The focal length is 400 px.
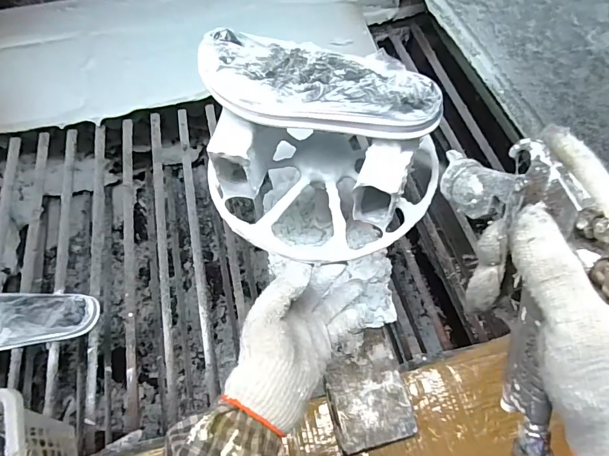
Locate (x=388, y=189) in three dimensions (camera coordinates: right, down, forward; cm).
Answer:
(8.1, -3.7, 38.5)

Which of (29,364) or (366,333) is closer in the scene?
(366,333)

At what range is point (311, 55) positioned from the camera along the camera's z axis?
1.348 feet

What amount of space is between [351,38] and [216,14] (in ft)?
1.137

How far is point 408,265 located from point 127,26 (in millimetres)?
938

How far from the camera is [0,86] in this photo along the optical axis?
1004 mm

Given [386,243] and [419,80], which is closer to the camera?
[419,80]

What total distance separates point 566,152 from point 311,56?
0.277m

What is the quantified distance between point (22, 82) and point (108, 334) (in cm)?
65.9

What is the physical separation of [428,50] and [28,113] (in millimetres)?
1008

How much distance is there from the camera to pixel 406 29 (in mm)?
1103

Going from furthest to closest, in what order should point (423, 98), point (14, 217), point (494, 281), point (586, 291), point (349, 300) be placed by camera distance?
point (14, 217), point (349, 300), point (423, 98), point (494, 281), point (586, 291)

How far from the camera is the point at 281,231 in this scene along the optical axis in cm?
67.2

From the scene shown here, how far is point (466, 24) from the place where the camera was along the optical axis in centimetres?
77.8

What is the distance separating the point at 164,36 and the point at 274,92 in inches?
30.91

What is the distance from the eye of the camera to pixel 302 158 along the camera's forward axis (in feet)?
1.653

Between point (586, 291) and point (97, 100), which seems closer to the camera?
point (586, 291)

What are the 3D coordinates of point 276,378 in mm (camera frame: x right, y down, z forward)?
(-23, 127, 342)

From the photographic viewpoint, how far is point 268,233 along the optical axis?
1.530 ft

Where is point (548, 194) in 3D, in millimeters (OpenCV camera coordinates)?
(132, -18, 210)

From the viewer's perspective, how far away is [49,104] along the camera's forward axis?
3.337 feet

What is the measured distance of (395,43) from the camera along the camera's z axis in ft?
3.600

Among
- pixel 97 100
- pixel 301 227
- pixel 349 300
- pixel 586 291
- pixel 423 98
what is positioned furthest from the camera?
pixel 97 100
